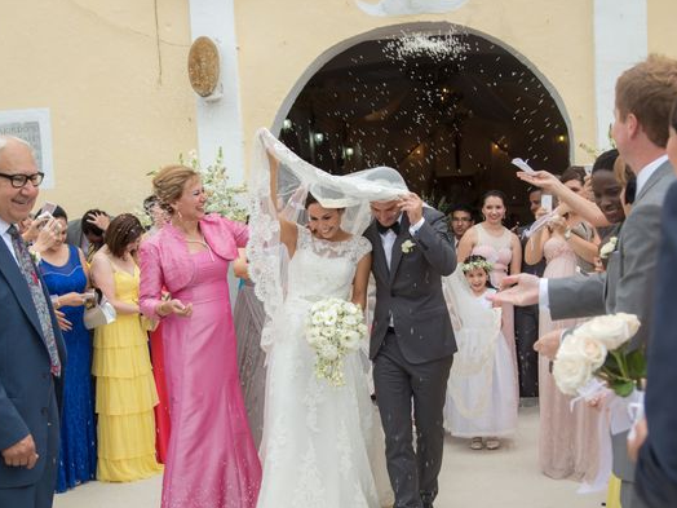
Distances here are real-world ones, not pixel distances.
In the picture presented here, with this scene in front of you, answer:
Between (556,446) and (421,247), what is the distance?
2.35 m

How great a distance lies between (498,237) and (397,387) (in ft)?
12.9

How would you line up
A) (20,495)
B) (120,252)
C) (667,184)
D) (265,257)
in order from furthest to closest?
(120,252) → (265,257) → (20,495) → (667,184)

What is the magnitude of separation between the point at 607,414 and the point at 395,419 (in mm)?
2359

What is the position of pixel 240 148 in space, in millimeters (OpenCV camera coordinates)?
(-1015, -1102, 9450)

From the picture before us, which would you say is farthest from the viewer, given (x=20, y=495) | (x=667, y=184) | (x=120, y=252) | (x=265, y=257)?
(x=120, y=252)

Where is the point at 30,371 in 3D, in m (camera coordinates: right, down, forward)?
(-1.24, 0.47, 3.63)

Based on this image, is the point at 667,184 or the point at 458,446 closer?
the point at 667,184

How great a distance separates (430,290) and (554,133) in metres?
13.7

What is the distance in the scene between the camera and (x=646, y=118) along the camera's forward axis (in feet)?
9.86

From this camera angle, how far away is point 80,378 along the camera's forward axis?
722cm

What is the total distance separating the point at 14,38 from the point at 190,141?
7.27 ft

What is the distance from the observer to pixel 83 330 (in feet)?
23.7

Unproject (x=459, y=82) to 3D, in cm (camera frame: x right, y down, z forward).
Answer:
(210, -299, 1591)

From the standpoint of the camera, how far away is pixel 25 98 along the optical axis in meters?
9.67

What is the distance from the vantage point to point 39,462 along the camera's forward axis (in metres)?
3.65

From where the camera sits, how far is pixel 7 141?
12.3ft

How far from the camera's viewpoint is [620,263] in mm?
2982

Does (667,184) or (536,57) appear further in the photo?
(536,57)

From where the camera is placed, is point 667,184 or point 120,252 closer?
point 667,184

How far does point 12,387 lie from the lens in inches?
140

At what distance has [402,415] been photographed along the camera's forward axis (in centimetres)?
533

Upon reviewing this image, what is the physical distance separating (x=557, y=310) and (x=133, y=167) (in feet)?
22.7
